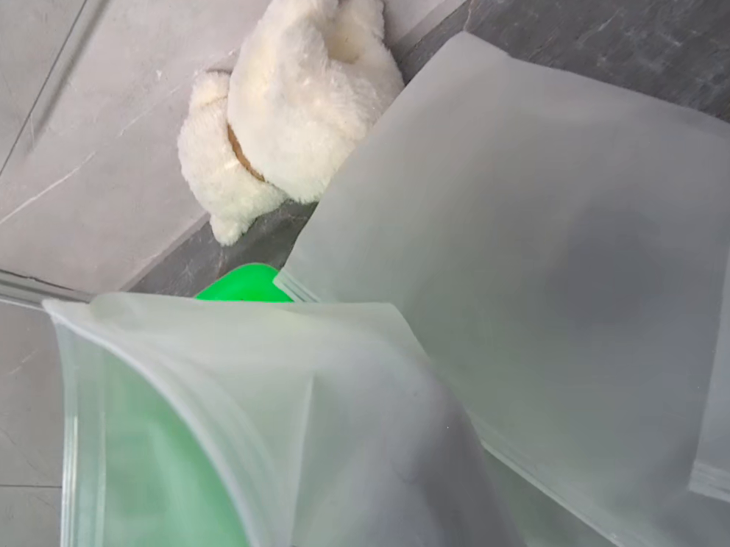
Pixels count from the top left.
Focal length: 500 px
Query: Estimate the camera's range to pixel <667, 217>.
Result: 24.5 cm.
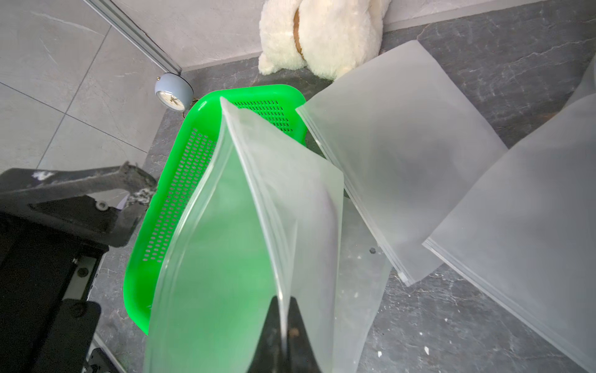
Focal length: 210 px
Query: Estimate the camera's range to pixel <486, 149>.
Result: 23.3 cm.
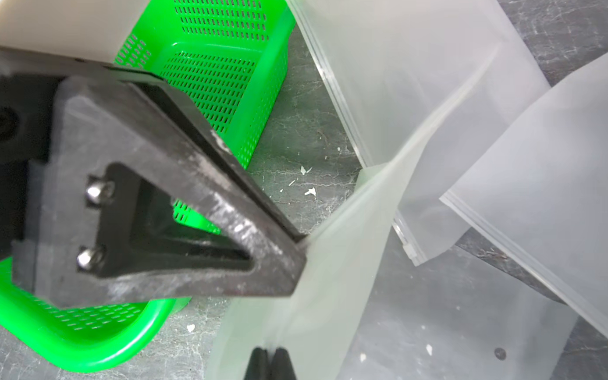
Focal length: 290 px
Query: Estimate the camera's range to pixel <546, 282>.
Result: 22.1 cm.
